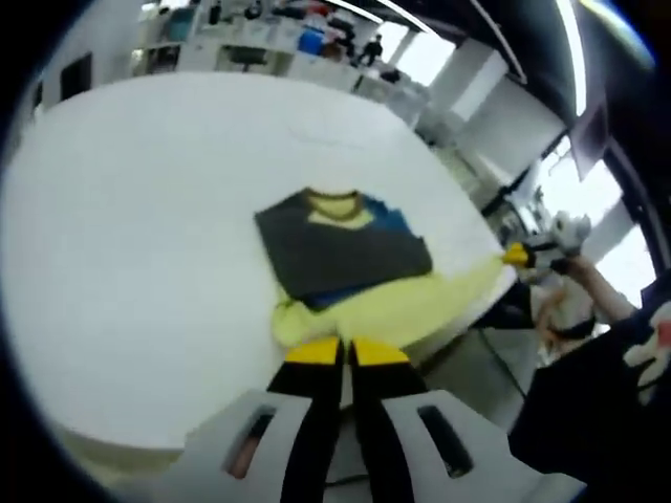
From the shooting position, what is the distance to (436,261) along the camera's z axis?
1.599 feet

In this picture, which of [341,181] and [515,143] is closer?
[341,181]

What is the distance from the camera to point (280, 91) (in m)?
0.692

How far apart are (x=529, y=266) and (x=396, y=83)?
127.27 inches

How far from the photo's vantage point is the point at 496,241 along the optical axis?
2.454ft

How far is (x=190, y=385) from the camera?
0.172 m

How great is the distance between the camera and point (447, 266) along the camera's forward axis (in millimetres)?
495

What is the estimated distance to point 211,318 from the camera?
232mm

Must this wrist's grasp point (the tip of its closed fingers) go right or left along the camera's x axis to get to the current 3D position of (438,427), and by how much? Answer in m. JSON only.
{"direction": "right", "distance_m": 0.032}

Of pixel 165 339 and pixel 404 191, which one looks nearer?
pixel 165 339

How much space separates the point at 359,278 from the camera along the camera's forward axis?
0.346 metres

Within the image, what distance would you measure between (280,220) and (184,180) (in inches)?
8.03

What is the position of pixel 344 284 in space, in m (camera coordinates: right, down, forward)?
(0.001, 0.057, 0.327)

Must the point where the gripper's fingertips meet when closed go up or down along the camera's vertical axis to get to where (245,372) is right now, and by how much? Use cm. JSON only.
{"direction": "down", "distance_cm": 10.0}

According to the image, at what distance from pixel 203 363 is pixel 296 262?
193 mm

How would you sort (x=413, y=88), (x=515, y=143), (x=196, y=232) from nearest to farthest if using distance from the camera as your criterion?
(x=196, y=232) → (x=413, y=88) → (x=515, y=143)

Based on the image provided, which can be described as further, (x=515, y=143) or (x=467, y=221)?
(x=515, y=143)

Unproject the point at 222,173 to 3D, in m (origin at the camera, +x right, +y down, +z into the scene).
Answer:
(-0.230, -0.138, 0.362)

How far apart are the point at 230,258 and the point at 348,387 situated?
9.51 inches

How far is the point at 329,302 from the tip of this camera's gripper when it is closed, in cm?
18.0

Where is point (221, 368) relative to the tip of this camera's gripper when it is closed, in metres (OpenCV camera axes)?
(-0.141, 0.093, 0.080)

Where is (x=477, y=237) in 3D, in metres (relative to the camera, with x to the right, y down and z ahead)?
(0.461, -0.030, 0.671)

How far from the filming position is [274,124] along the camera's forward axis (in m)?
0.531

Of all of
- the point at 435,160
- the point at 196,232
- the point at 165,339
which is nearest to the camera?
the point at 165,339

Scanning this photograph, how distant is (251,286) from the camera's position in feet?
0.918

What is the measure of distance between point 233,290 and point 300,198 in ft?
0.690

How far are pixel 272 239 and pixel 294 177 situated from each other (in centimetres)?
17.4
